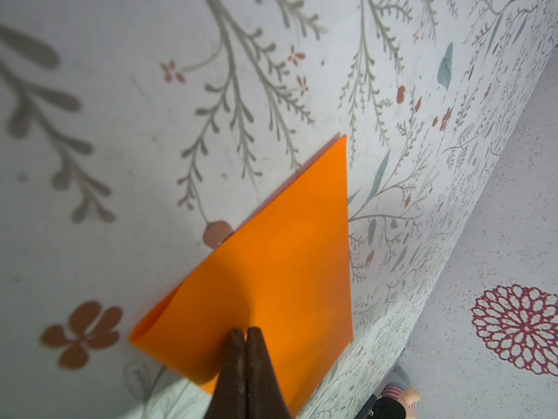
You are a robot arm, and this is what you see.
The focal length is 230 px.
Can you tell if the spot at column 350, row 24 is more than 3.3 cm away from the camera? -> yep
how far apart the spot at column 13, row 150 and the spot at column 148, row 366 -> roughly 6.4 cm
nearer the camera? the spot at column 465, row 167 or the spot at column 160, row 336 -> the spot at column 160, row 336
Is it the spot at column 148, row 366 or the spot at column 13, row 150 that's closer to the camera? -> the spot at column 13, row 150
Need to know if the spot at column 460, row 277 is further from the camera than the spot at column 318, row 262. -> yep
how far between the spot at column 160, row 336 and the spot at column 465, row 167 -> roughly 37.6 cm
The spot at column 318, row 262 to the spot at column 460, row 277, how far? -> roughly 69.0 cm
